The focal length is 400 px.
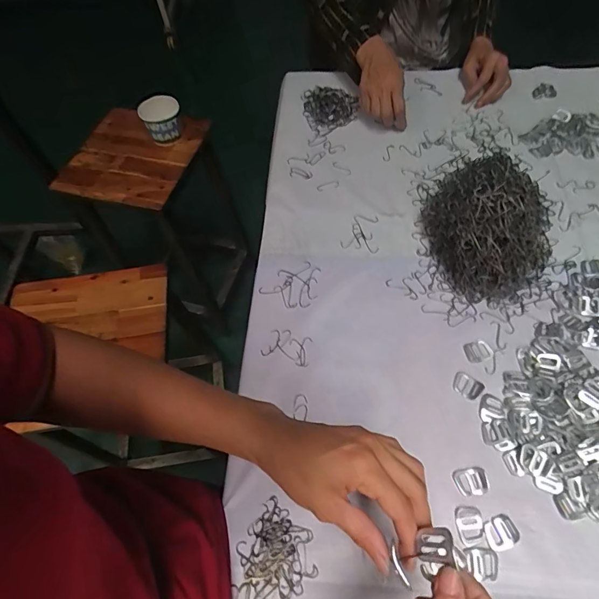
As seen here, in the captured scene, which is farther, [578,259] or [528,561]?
[578,259]

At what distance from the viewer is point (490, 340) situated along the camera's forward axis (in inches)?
20.29

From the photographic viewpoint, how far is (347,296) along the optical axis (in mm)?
551

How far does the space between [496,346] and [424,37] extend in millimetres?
804

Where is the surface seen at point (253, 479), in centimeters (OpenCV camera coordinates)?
(-5.0, 19.9, 44.7)

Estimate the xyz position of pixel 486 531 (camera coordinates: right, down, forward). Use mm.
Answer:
(191, 237, 412)

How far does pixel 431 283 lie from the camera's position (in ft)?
1.839

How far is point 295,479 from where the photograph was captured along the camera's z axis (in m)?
0.275

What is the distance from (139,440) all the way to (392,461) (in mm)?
574

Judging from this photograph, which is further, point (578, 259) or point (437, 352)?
point (578, 259)

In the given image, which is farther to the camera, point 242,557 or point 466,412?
point 466,412

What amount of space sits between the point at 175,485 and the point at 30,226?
123.5 centimetres

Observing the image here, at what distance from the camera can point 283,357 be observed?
0.517 meters

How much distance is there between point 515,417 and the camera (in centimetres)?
46.3

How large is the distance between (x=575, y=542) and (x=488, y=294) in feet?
0.938

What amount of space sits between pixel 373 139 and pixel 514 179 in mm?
292

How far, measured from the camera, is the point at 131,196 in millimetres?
909

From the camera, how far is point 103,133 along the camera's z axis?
104.1cm

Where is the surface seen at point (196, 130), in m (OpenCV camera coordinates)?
(-0.262, -0.431, 1.028)

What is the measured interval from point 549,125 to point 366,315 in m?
0.517

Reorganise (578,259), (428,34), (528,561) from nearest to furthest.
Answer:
1. (528,561)
2. (578,259)
3. (428,34)

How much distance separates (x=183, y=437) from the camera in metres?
0.314

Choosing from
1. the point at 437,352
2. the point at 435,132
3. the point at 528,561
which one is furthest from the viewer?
the point at 435,132
